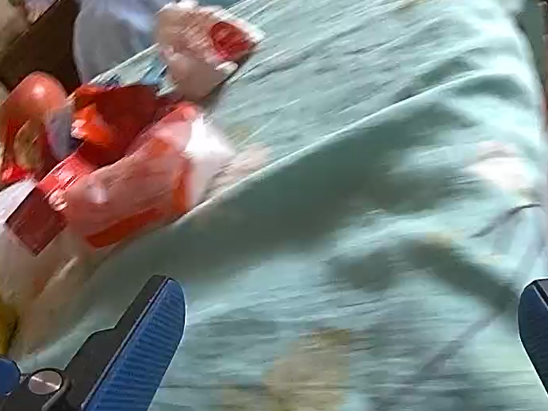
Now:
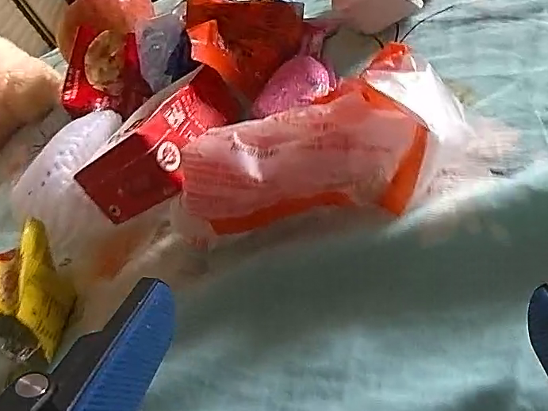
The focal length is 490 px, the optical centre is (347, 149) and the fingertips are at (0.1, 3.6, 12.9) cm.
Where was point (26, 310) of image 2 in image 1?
out of view
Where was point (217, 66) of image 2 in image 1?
[96, 138]
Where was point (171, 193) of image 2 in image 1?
[64, 225]
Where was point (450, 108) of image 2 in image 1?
[214, 140]
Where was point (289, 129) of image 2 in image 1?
[118, 171]
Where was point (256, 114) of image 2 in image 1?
[110, 164]
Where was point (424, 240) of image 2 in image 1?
[194, 227]
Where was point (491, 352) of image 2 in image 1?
[229, 290]
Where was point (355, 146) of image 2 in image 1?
[150, 174]
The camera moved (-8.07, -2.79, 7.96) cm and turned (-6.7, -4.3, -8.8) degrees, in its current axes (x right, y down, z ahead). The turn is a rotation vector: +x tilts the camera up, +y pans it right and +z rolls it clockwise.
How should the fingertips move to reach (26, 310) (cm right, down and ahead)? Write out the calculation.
In image 1: out of view, so can't triangulate
Depth ≈ 17.6 cm
Right of the camera ≈ -14.3 cm
Down from the camera ≈ 7.2 cm
Offset = (right, down, depth) − fingertips = (-14.3, 7.2, 17.6) − (0.1, 3.6, 12.9) = (-14.4, 3.6, 4.7) cm
Between the fingers? no
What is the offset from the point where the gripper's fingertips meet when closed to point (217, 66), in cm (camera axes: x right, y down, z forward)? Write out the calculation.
In image 1: (96, 138)
Lens distortion: too large to triangulate
Depth ≈ 23.0 cm
Right of the camera ≈ -6.3 cm
Down from the camera ≈ -4.1 cm
Offset = (right, down, depth) − fingertips = (-6.3, -4.1, 23.0) − (0.1, 3.6, 12.9) = (-6.4, -7.7, 10.1) cm
Between the fingers? no
